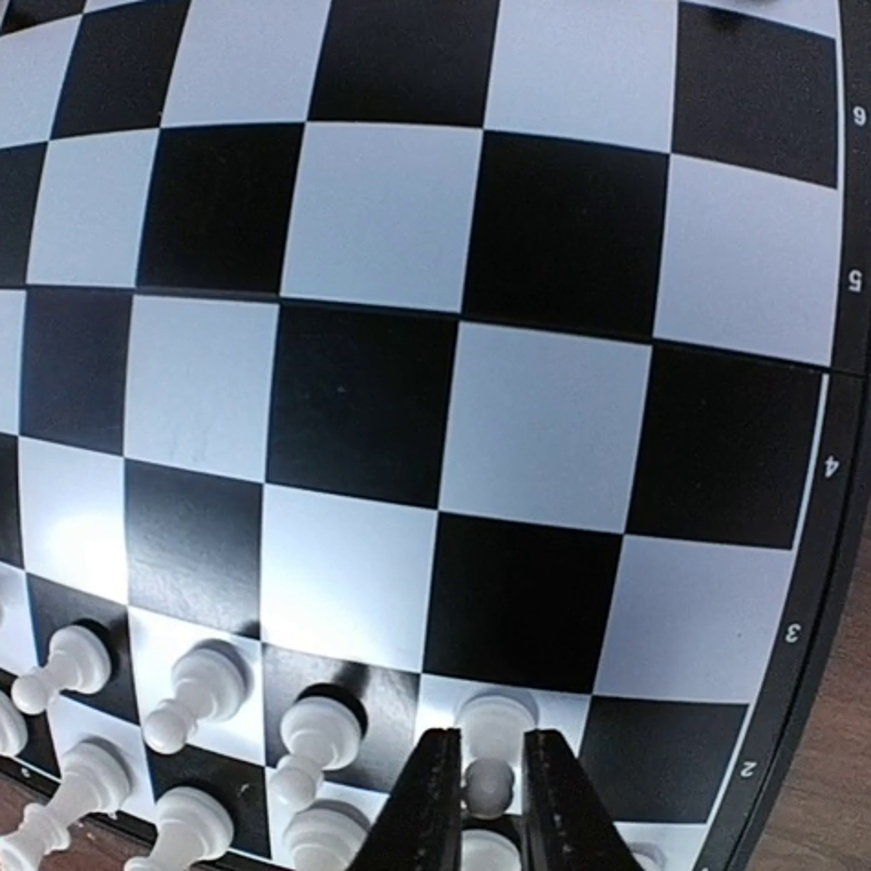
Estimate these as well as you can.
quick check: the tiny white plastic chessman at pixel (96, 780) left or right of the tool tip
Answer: I'd say left.
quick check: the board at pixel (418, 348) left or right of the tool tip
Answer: I'd say left.
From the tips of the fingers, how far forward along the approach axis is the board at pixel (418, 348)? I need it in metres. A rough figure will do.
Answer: It's 0.03 m.
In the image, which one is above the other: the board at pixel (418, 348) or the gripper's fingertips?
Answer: In the image, the board at pixel (418, 348) is above the gripper's fingertips.
